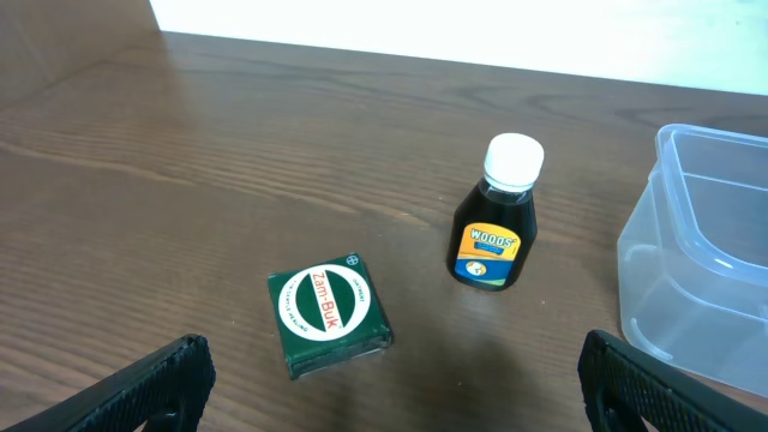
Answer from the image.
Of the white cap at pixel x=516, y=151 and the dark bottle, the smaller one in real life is the white cap.
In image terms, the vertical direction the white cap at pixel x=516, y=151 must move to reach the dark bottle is down.
